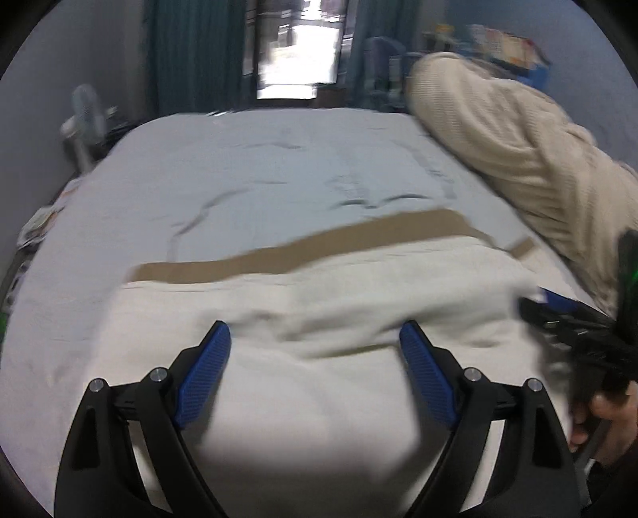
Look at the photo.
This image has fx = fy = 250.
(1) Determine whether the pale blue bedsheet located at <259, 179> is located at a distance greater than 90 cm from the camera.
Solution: no
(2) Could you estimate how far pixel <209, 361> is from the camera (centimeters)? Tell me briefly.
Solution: Depth: 8.4 cm.
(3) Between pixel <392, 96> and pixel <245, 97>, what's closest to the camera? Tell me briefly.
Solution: I'd say pixel <392, 96>.
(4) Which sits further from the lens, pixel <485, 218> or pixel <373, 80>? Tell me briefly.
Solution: Pixel <373, 80> is farther.
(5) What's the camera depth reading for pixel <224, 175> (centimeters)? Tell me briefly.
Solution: 39.8 cm, roughly.
